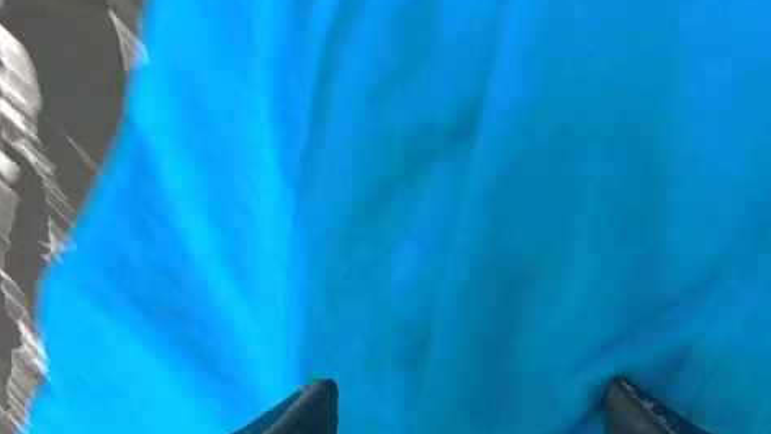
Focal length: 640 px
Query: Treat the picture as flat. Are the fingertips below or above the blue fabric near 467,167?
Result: In the picture, the fingertips are below the blue fabric near 467,167.
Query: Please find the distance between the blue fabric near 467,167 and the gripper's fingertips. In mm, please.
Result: The straight-line distance between the gripper tips and the blue fabric near 467,167 is 52 mm.
